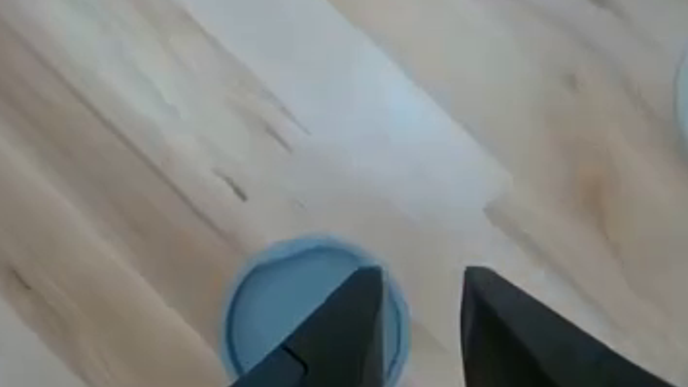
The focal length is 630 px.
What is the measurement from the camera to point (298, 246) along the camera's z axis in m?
0.252

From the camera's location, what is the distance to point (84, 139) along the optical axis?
0.259m

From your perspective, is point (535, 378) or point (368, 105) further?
point (368, 105)

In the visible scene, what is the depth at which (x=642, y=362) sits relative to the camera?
0.795ft

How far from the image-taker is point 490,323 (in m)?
0.093

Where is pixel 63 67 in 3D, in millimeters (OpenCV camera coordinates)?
(-116, -52, 263)

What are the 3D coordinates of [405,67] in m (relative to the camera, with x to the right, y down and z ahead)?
(0.025, -0.052, 0.258)

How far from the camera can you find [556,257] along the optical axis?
248mm

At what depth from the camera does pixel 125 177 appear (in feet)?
0.843

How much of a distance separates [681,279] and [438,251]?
97mm

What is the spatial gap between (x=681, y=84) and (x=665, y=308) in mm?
91

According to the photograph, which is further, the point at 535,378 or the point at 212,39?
the point at 212,39

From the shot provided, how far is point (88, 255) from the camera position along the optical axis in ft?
0.833

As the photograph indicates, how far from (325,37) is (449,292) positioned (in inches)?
4.53

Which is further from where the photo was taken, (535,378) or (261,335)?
(261,335)

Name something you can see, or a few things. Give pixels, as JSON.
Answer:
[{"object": "blue-topped can", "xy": [300, 302]}]

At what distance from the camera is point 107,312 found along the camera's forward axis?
0.251 meters

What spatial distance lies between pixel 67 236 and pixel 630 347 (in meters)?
0.227
